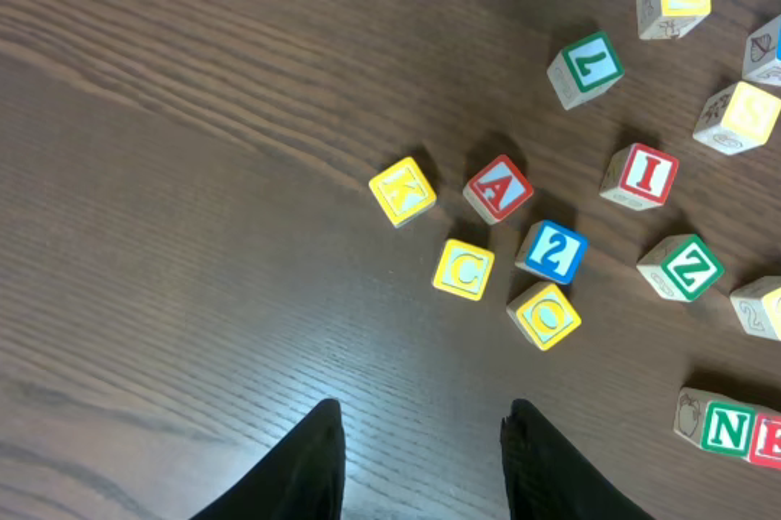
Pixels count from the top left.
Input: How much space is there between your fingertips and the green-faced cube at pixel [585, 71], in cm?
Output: about 25.3 cm
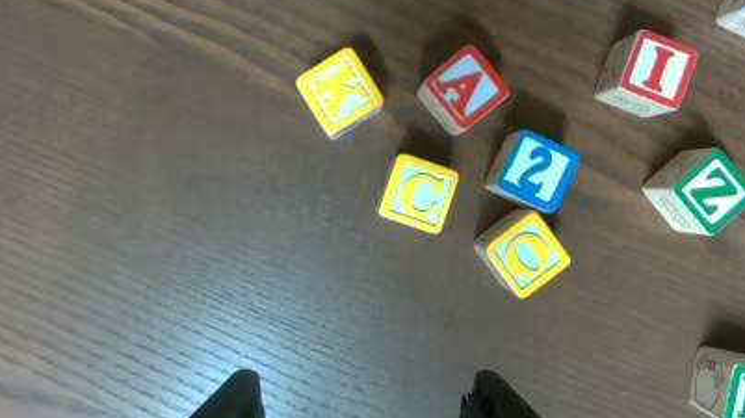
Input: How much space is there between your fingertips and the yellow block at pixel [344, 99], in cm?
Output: about 19.3 cm
